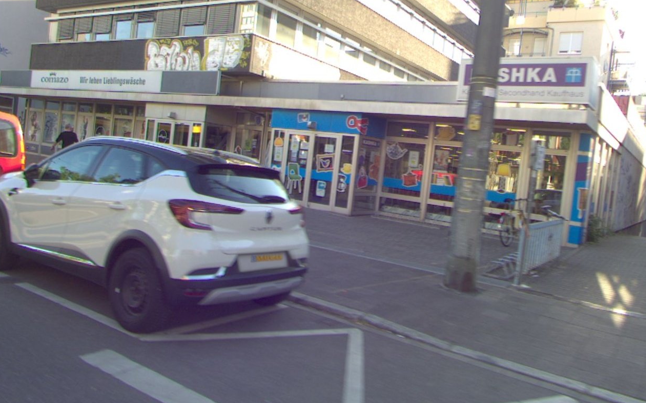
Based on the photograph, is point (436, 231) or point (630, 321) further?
point (436, 231)

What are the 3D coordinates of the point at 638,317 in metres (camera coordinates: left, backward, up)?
(-4.12, -6.56, -1.47)

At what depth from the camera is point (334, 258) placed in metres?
8.85

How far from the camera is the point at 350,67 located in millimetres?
23482

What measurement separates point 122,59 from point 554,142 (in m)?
17.0

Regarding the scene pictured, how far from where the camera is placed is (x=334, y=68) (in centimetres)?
2107

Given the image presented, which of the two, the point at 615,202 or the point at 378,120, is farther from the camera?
the point at 615,202

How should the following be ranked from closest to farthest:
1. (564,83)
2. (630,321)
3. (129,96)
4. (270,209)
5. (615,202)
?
1. (270,209)
2. (630,321)
3. (564,83)
4. (615,202)
5. (129,96)

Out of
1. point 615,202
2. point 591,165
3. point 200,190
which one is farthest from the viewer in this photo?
point 615,202

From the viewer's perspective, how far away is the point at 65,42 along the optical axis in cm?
2659

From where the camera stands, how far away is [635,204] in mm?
24056

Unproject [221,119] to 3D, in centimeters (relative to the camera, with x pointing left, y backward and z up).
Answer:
(353, -1829, 276)

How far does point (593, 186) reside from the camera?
40.7 feet

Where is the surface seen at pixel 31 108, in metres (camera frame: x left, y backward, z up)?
(14.74, -27.30, 4.56)

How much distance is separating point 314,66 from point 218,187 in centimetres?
1622

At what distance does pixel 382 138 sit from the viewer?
1504 cm

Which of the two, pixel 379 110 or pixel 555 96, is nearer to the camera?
pixel 555 96

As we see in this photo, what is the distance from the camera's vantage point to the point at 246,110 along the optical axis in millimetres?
17012

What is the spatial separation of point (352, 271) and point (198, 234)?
3997mm

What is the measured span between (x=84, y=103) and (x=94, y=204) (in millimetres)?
21889

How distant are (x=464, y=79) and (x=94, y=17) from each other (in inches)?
719

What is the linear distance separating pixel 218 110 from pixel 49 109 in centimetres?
1476

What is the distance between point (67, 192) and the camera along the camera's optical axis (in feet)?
17.5
